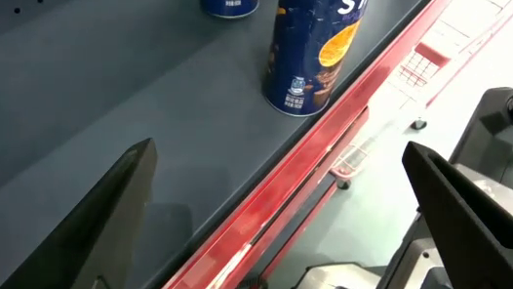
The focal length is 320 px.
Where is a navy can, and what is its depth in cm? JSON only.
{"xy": [320, 8], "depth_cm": 22.3}
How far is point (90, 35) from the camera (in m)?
0.333
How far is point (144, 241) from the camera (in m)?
0.237
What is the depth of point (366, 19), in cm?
39.8
